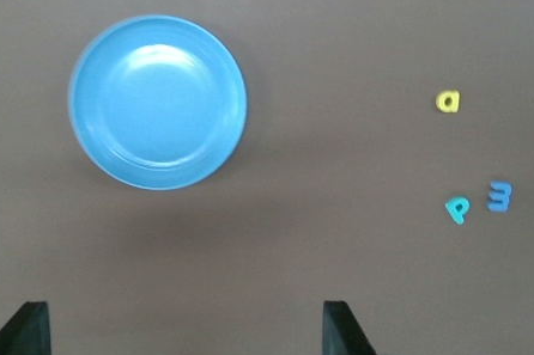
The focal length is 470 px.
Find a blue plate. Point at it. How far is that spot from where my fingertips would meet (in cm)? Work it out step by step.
Where the fingertips would meet: at (187, 311), depth ≈ 16.4 cm
Blue plate: at (158, 101), depth ≈ 53.7 cm
Ahead = object depth − fingertip depth = 53.7 − 16.4 = 37.3 cm
Right of the fingertips ≈ -5.7 cm
Down from the fingertips ≈ -10.4 cm
Distance = √(ahead² + right² + down²) = √(37.3² + (-5.7)² + (-10.4)²) = 39.1 cm
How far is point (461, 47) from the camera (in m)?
0.549
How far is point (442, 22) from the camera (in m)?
0.543
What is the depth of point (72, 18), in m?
0.522
